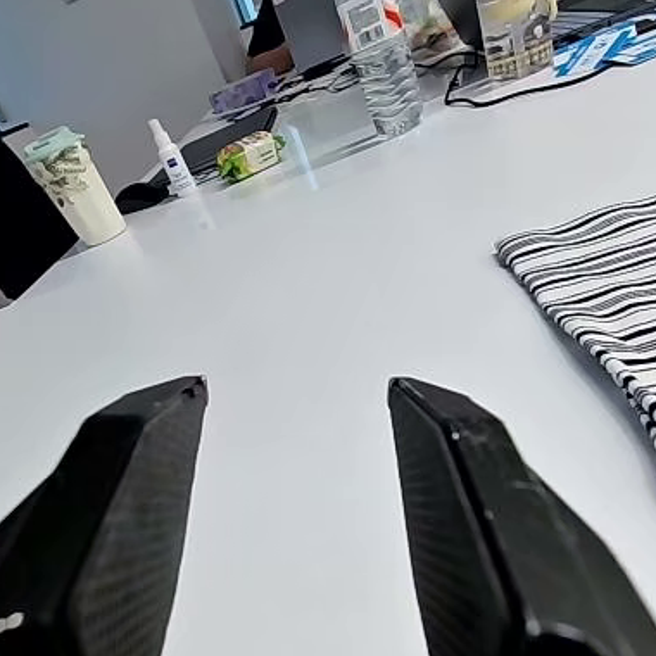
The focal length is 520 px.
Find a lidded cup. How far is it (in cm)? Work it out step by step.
Position in the image: (76, 183)
Endpoints: (53, 201), (99, 173)
Size in the image = √((99 - 53)² + (201 - 173)²) = 54 px
True size ≈ 7.8 cm
Distance from the camera = focal length × true size / size in the image = 520 × 7.8 / 54 = 75.1 cm
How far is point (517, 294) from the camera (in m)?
0.295
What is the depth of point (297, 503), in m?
0.234
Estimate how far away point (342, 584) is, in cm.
19.5
